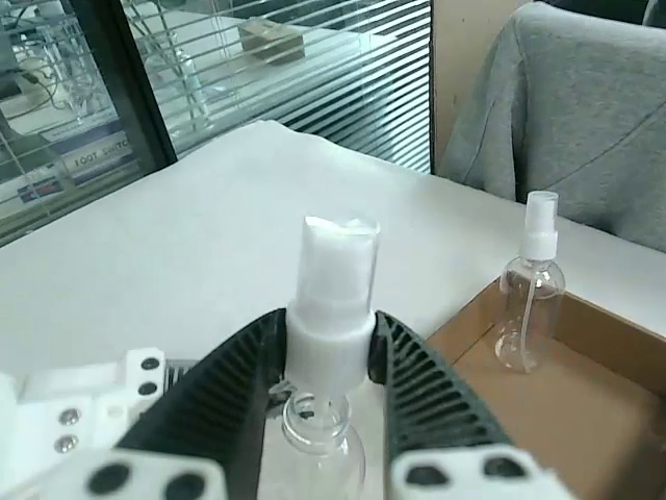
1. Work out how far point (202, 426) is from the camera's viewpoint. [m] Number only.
0.088
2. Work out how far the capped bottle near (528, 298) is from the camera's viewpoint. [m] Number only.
0.375
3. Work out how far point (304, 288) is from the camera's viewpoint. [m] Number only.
0.123
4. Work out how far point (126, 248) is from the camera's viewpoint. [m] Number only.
0.597
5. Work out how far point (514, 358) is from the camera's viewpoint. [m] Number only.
0.398
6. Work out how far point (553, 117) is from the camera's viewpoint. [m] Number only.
0.530
